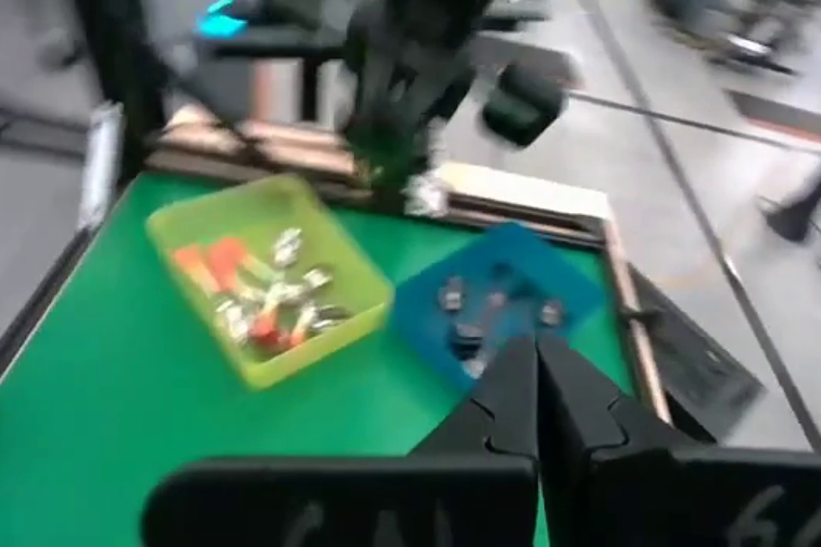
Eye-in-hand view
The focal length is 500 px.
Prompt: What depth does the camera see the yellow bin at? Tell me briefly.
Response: The estimated depth of the yellow bin from the camera is 677 mm.

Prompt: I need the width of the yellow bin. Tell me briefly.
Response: The breadth of the yellow bin is about 201 mm.

